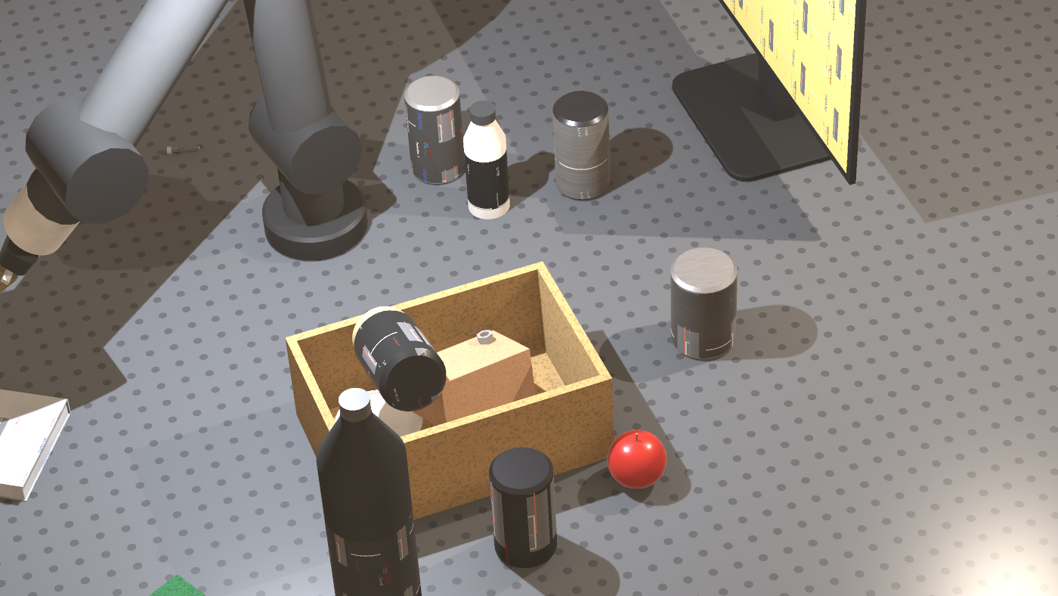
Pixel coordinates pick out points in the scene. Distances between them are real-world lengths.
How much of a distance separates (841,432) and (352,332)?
0.545 m

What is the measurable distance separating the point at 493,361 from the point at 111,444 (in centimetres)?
43.9

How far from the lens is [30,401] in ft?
9.540

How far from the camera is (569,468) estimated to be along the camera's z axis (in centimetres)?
282.8

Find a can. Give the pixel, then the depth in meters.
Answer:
[703, 302], 2.880 meters

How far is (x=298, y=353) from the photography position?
9.211ft

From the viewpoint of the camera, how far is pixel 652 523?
2770 mm

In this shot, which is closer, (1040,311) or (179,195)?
(1040,311)

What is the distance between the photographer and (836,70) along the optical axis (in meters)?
2.955

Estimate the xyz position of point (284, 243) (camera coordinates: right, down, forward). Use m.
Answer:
(-0.289, -0.064, 3.083)

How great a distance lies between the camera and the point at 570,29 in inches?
133.69

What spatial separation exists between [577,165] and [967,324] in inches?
19.67

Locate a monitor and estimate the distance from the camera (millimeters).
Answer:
[783, 88], 3142 millimeters

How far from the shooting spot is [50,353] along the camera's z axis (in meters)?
2.996

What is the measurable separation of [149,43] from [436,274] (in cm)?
50.1

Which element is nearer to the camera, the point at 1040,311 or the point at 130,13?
the point at 1040,311

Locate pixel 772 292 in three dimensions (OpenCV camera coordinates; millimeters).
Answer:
(282, -7, 3020)

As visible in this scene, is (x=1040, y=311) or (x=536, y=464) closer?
(x=536, y=464)

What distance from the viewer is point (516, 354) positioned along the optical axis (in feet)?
9.276
